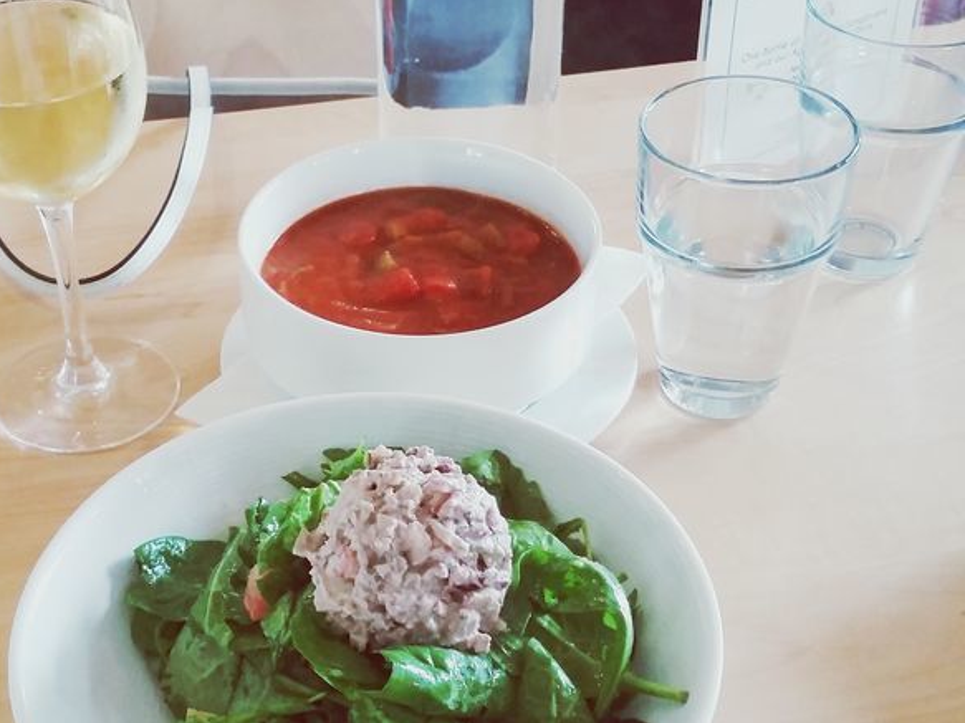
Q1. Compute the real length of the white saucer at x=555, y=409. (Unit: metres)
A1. 0.162 m end to end.

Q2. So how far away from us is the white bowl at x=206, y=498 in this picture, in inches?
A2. Depth: 28.1 in.

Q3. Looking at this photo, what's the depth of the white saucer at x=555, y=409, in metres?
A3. Roughly 0.804 m.

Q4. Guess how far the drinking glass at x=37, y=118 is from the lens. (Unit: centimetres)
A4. About 78.0 cm from the camera.

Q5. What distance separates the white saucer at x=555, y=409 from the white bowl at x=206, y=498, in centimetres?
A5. roughly 14.8 cm

